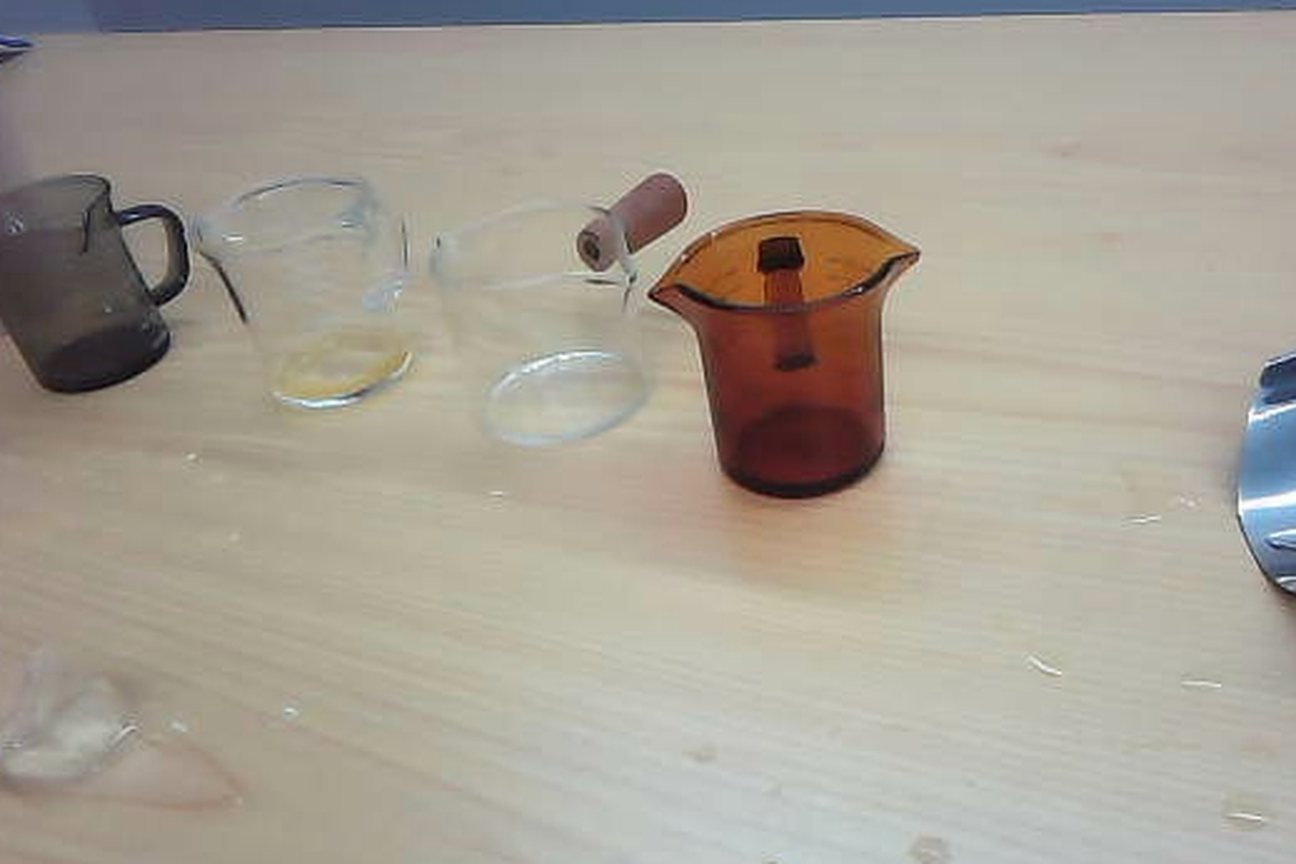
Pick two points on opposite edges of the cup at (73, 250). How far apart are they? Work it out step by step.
True size: about 7.9 cm
Opposite edges: (30, 186), (151, 363)
Apparent size = sqrt((151 - 30)^2 + (363 - 186)^2) = 214 px
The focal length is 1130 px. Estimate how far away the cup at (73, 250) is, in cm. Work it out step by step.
Depth = focal length * true size / apparent size = 1130 * 7.9 / 214 = 41.7 cm
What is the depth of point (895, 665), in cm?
26.6
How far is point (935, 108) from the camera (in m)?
0.539
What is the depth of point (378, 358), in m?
0.413
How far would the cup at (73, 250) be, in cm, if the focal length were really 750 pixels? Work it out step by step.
Depth = focal length * true size / apparent size = 750 * 7.9 / 214 = 27.7 cm
